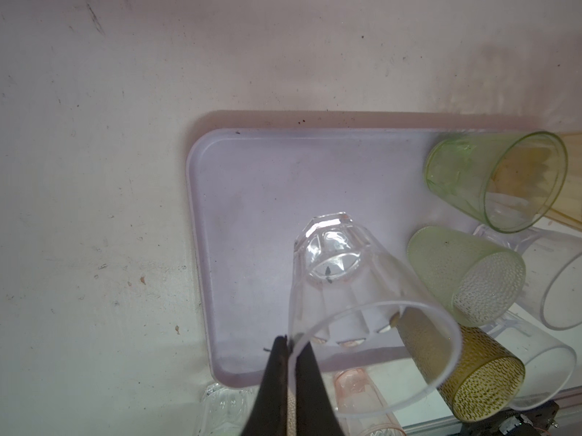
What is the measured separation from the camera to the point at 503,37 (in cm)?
22.4

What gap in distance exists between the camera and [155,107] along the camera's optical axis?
188mm

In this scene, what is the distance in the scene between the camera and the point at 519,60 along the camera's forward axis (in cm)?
23.5

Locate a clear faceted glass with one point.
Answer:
(354, 287)

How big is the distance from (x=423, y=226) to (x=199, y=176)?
0.777ft

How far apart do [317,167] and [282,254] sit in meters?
0.09

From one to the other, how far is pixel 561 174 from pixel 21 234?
43.5 centimetres

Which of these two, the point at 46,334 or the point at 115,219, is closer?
the point at 115,219

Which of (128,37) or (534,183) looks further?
(534,183)

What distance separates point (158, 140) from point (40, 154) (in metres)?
0.09

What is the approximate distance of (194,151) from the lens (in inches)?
7.63

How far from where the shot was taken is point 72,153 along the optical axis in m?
0.19

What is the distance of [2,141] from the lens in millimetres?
178

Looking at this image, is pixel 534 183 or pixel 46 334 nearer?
pixel 534 183

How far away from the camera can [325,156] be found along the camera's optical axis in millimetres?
225

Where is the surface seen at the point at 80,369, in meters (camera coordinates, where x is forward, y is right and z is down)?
(0.251, -0.217, 0.146)

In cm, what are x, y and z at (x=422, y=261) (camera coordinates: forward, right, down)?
(24.6, 13.2, 4.0)

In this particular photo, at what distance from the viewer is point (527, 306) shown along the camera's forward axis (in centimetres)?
23.3
